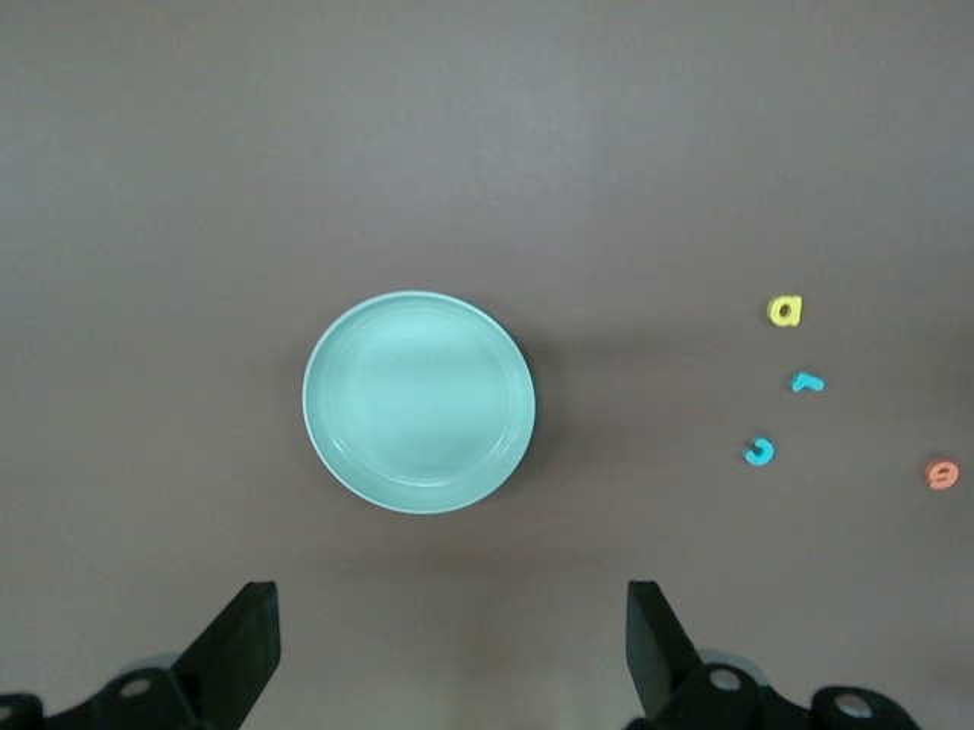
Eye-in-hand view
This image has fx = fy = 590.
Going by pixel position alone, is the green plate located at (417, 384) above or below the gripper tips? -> above
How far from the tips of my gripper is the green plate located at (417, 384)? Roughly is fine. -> 0.36 m
